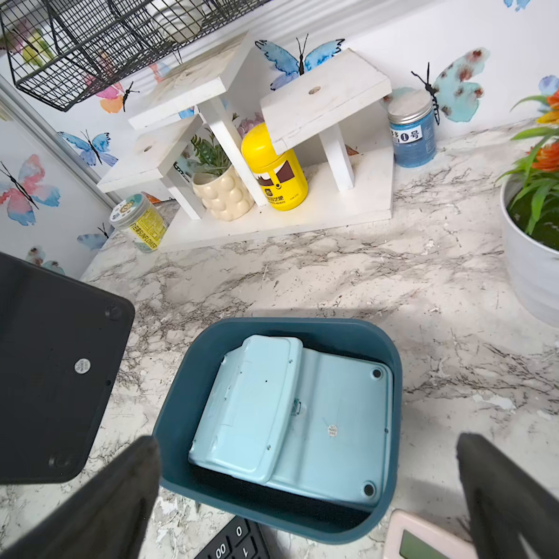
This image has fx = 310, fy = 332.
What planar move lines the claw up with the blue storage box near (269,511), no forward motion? 1.1 in left, 7.4 in down
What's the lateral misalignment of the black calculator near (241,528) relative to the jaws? 2.2 in left
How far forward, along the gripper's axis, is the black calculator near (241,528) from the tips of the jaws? 3.8 in
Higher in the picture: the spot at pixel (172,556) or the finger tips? the finger tips
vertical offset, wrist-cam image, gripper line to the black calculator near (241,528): 9.1 in down
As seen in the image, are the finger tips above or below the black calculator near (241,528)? above
